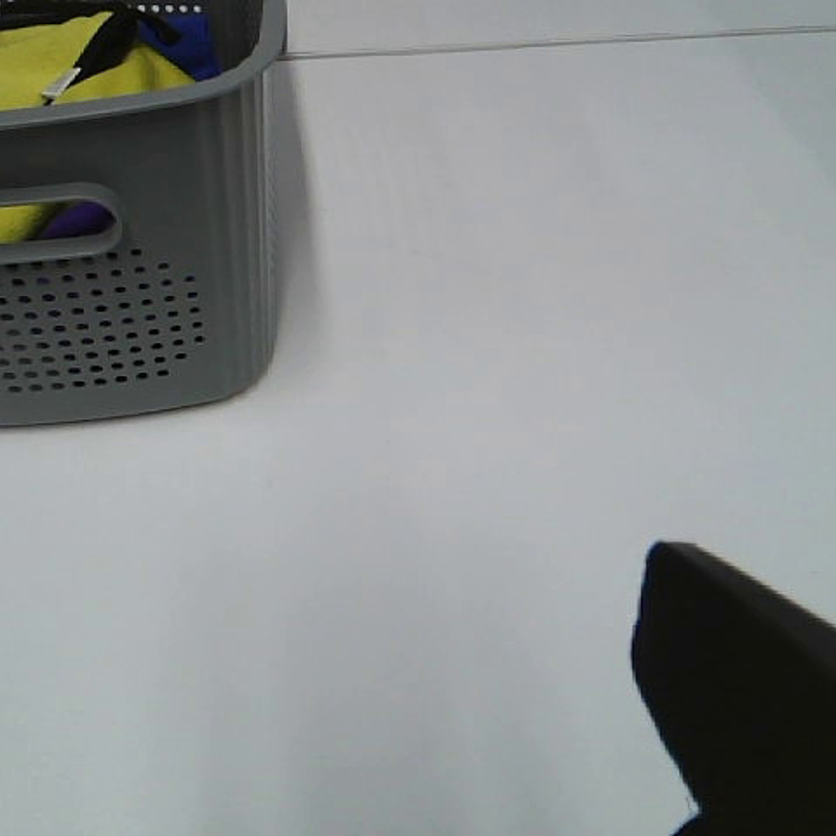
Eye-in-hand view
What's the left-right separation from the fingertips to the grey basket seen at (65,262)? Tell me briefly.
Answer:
Should be 9.1cm to the left.
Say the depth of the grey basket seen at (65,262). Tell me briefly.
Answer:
34.1cm or so.
